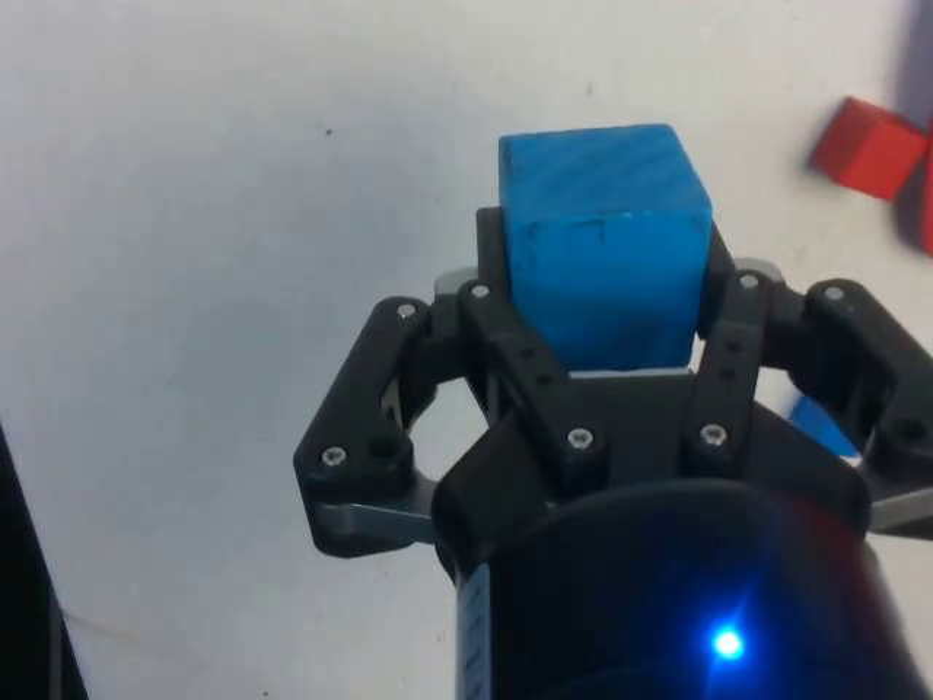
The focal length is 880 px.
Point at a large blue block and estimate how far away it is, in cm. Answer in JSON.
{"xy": [639, 261], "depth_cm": 18.7}
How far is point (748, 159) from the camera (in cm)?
41.0
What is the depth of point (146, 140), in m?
0.41
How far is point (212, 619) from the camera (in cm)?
59.1
